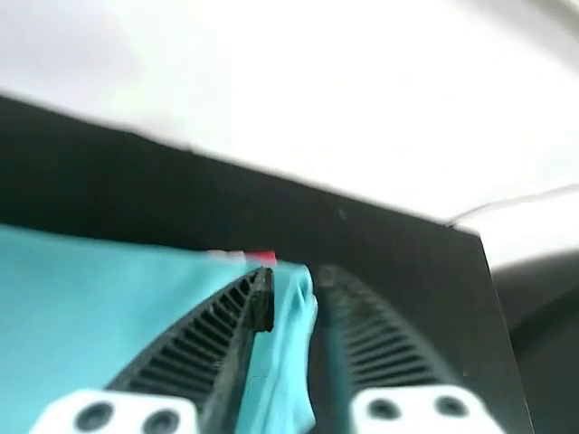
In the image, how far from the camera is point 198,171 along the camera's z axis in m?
0.36

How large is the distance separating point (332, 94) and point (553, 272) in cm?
45.7

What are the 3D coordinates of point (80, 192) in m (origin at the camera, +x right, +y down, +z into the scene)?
(-0.161, -0.018, 0.297)

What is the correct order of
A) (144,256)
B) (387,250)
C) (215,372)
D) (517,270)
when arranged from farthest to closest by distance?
(517,270) > (387,250) > (144,256) > (215,372)

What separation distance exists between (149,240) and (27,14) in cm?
19.7

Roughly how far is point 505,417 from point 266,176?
327mm

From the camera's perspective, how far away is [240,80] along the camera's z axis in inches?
14.43

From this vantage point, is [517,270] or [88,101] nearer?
[88,101]

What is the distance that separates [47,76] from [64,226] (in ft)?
0.49

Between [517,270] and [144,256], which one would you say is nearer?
[144,256]

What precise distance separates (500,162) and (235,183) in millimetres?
290

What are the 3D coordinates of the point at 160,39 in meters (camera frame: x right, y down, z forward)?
(-0.117, -0.147, 0.338)

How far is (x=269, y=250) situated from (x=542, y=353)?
0.47 m

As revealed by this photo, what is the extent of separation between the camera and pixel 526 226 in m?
0.55

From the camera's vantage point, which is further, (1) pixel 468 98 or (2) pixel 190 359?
(1) pixel 468 98

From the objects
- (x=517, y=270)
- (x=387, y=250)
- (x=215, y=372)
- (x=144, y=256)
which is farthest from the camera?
(x=517, y=270)

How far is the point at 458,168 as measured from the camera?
0.46 metres

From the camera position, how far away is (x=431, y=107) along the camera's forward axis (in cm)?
39.0

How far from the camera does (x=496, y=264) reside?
63.3cm

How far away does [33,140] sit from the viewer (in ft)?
0.98

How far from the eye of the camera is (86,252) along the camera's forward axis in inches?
10.85

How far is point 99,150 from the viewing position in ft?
1.05

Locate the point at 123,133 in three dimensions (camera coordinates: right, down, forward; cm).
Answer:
(-14.8, -6.9, 33.7)
